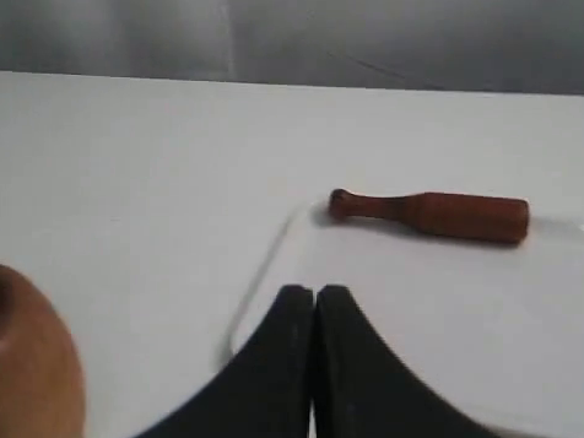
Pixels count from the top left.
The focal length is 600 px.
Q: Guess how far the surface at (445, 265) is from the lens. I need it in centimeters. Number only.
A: 43.0
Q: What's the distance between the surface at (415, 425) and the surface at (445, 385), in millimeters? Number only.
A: 294
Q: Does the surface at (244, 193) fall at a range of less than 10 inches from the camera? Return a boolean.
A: False
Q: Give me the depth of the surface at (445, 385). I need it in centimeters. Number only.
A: 34.5
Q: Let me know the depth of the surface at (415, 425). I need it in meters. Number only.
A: 0.069
